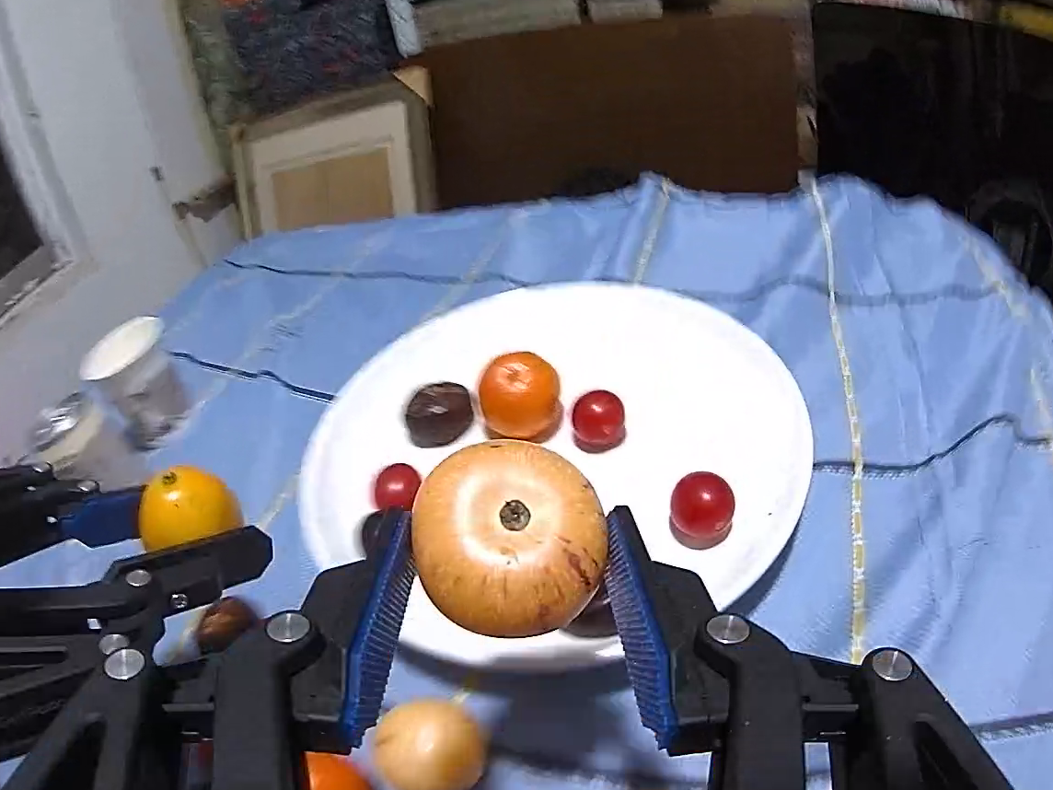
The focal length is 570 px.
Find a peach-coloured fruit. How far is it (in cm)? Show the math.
Location: (508, 539)
Edges: (412, 539), (606, 539)
Size in pixels = 606 − 412 = 194 px
Actual size ≈ 3.8 cm
Distance from the camera = focal length × actual size / size in pixels = 570 × 3.8 / 194 = 11.2 cm
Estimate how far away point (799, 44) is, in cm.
89.4
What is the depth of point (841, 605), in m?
0.20
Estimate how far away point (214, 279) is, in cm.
62.3
